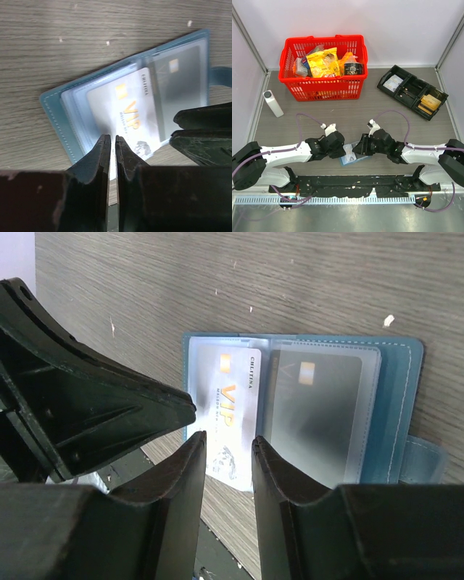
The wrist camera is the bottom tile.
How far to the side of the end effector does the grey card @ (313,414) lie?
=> Right: 1.7 in
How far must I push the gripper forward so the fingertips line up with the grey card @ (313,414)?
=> Around 0.3 in
